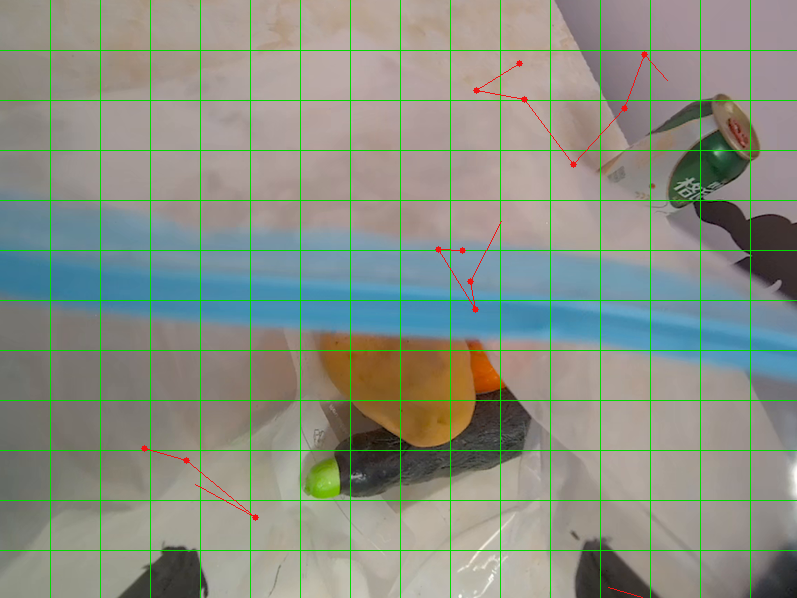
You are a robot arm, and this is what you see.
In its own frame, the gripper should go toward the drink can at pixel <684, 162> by nine inches to the right and one inch up.
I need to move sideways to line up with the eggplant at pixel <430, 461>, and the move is one inch to the right.
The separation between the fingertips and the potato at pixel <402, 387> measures five inches.
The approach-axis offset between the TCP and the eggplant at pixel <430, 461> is five inches.
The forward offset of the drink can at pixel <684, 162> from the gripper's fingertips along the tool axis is twelve inches.
